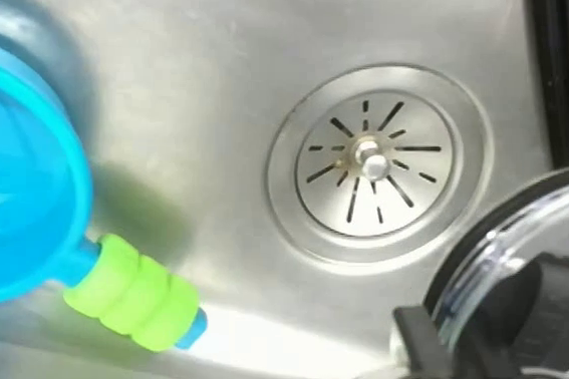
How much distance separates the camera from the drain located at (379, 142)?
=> Around 35.8 centimeters
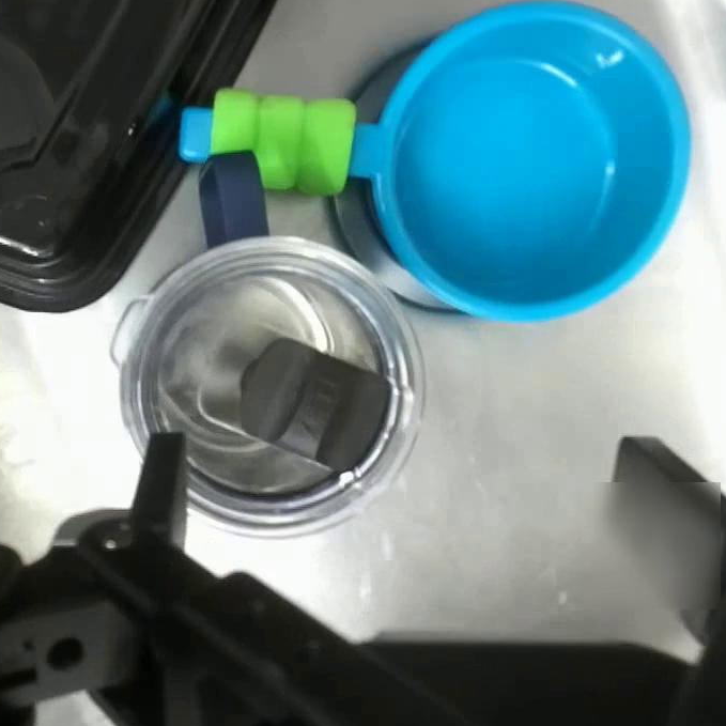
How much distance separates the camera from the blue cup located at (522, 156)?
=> Around 33.2 centimeters
